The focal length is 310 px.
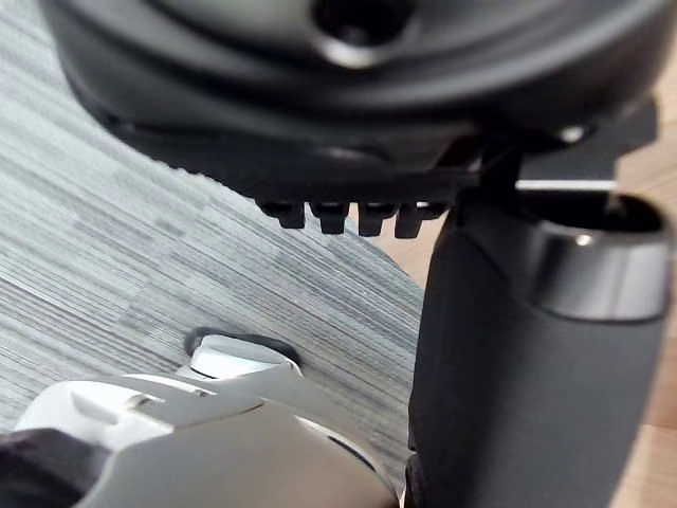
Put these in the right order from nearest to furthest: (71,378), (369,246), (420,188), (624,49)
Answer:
(624,49)
(420,188)
(71,378)
(369,246)

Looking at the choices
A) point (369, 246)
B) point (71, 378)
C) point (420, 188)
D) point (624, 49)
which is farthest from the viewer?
point (369, 246)

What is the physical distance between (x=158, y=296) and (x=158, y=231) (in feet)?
0.361

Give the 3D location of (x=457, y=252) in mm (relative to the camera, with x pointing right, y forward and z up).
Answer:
(18, 54, 3)

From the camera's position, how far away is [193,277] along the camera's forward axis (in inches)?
21.13

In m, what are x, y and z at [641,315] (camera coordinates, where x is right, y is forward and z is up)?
(0.039, 0.042, -0.006)

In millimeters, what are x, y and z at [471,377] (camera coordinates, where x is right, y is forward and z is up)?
(19, 49, -17)

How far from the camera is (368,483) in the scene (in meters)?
0.134

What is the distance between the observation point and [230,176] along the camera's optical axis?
60 millimetres

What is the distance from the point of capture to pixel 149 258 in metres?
0.518

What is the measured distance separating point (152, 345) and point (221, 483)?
51.5 cm

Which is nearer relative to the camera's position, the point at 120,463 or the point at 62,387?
the point at 120,463

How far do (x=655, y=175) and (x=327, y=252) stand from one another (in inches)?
18.78

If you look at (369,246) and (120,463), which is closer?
(120,463)

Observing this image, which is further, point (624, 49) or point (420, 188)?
point (420, 188)

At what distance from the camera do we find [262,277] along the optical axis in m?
0.576

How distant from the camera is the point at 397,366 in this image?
647 millimetres

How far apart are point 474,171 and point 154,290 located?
0.577 m

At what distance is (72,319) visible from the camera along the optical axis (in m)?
0.472

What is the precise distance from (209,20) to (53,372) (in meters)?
0.620

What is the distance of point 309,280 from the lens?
0.605 metres

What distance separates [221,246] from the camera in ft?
1.834

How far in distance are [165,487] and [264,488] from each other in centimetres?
2.8
